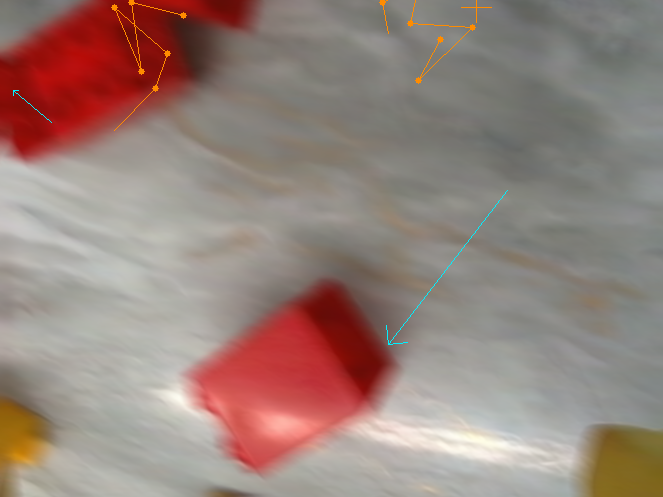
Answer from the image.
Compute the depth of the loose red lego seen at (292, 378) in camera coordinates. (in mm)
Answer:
154 mm.
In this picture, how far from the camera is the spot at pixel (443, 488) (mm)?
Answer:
181 mm.
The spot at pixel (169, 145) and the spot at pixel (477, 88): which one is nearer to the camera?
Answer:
The spot at pixel (477, 88).
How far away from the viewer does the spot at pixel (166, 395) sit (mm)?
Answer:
203 mm.
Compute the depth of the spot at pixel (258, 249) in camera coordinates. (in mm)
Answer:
186 mm.
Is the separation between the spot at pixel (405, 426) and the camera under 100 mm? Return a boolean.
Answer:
False
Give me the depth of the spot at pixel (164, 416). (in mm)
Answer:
204 mm.
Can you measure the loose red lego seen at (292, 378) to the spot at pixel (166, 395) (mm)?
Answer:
68 mm.
